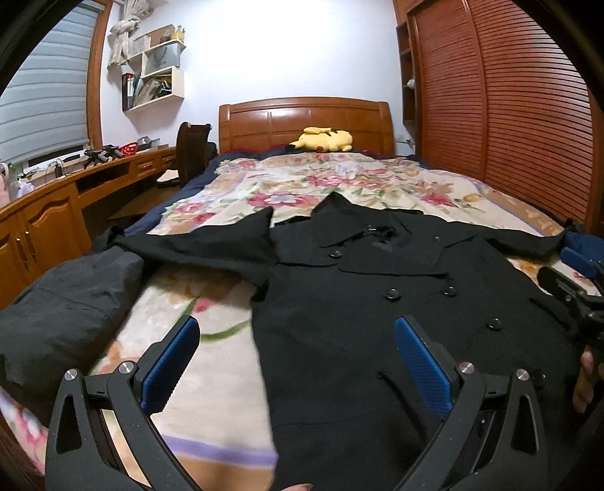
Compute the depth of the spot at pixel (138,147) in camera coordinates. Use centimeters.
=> 145.1 cm.
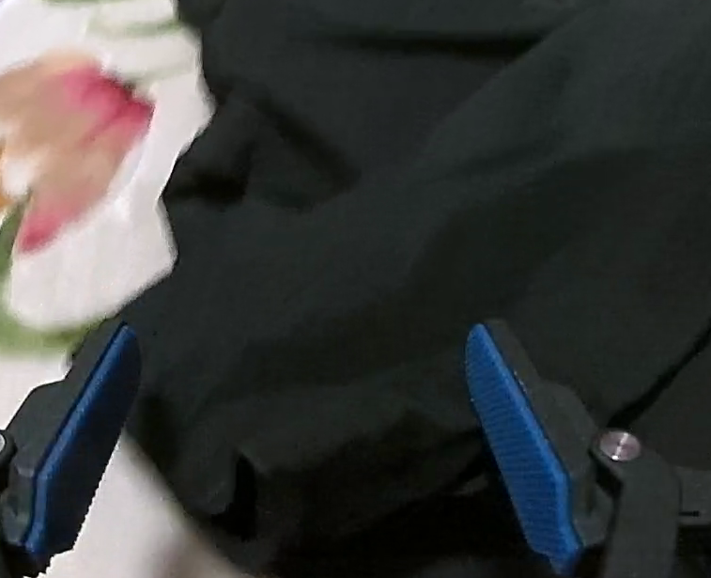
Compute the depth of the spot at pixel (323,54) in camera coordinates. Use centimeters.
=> 22.7 cm.
